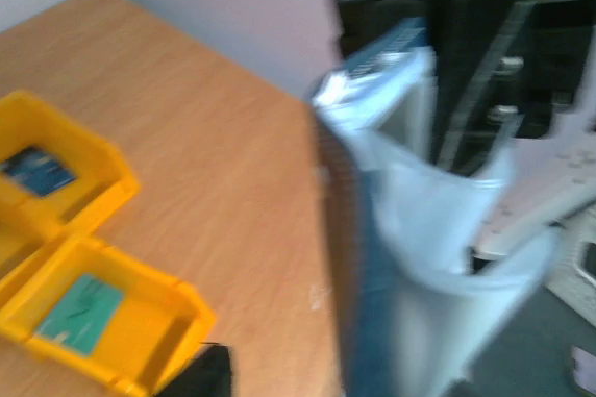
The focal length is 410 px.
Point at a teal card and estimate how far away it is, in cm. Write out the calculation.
Position in the image: (76, 324)
Edges: (59, 301), (105, 327)
Apparent size = √((105 − 59)² + (327 − 301)²) = 53 px
Real size ≈ 6.0 cm
Depth = focal length × real size / apparent size = 410 × 6.0 / 53 = 46.4 cm
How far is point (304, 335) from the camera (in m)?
0.553
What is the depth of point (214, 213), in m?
0.602
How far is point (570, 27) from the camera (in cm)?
15.1
